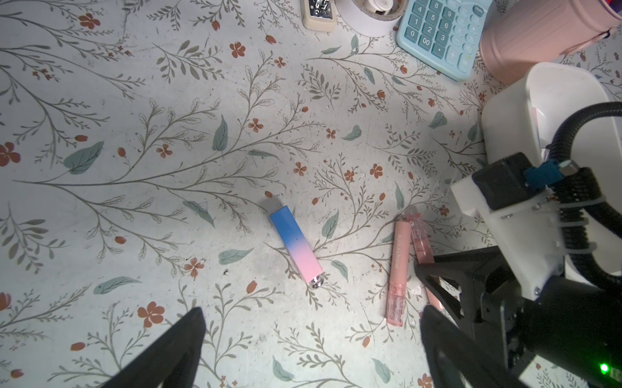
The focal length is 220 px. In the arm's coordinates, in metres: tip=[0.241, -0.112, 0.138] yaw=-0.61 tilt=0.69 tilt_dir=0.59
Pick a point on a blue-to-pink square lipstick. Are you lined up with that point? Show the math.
Blue-to-pink square lipstick: pixel (295, 246)
Where the gripper would land if it went straight down: (274, 270)
Gap right in the picture ≈ 0.016 m
Gap up in the picture ≈ 0.022 m
Picture right, in the arm's axes = (cos(yaw), sin(yaw)) = (cos(-0.61), sin(-0.61)) = (0.820, -0.573)
Picture up, in the arm's axes = (-sin(yaw), cos(yaw)) = (0.573, 0.820)
Move = gap right × picture right + gap up × picture up = 0.016 × (0.820, -0.573) + 0.022 × (0.573, 0.820) = (0.026, 0.009) m
Target = tip + move = (0.241, -0.112) + (0.026, 0.009) = (0.267, -0.103) m
Distance to move = √(0.026² + 0.009²) = 0.028 m
Lined up (within 0.02 m)? 0.028 ≥ 0.02, so no
